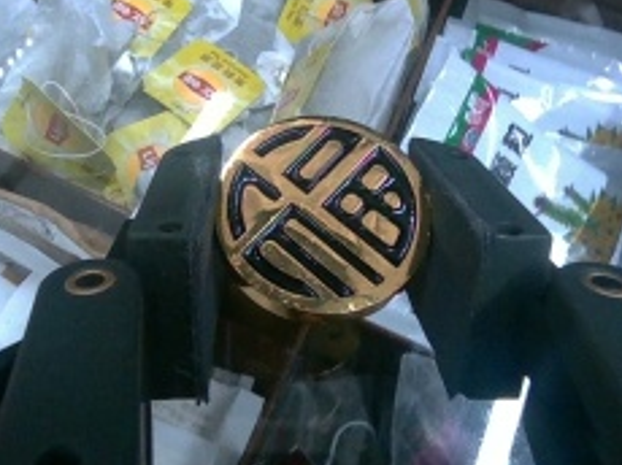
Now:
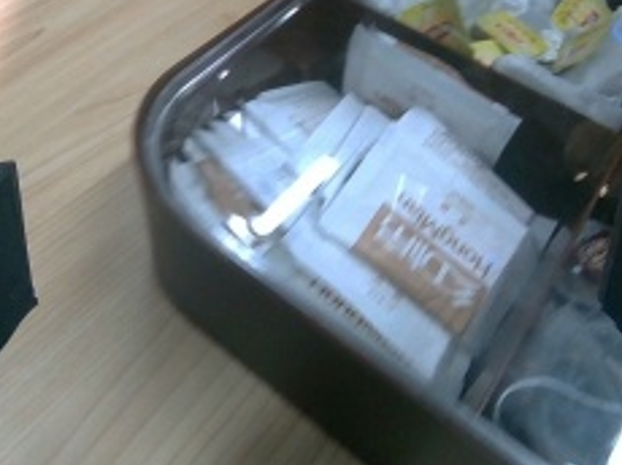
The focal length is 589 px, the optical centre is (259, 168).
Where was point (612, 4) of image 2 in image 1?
out of view
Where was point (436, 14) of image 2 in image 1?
[38, 111]
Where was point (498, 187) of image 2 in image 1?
hidden
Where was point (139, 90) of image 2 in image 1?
out of view
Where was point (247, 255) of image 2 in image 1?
out of view
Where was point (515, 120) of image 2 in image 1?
hidden
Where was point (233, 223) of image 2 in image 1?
out of view
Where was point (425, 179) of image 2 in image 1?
hidden
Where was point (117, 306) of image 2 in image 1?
out of view
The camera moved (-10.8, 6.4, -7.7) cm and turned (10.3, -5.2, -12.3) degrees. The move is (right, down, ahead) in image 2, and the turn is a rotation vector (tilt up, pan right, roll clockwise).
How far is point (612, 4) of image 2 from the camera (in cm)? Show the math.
Same point in image 1: out of view, so can't triangulate
Depth: about 28.7 cm
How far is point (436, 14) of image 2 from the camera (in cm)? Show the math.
Same point in image 1: (38, 111)
Lens distortion: small
With the camera's turn undone = (38, 111) rotated by (-10.3, 5.2, 12.3) degrees = (104, 178)
Disparity in x = 104 - 436 = -332 px
Pixels from centre = 104 - 259 = -155 px
Depth = (focal length * move right - pixels from centre * move ahead) / disparity = (589 * (-10.8) - (-155) * (-7.7)) / (-332) = (-6361.2 - 1193.5) / (-332) = -7554.7 / (-332) = 22.8 cm
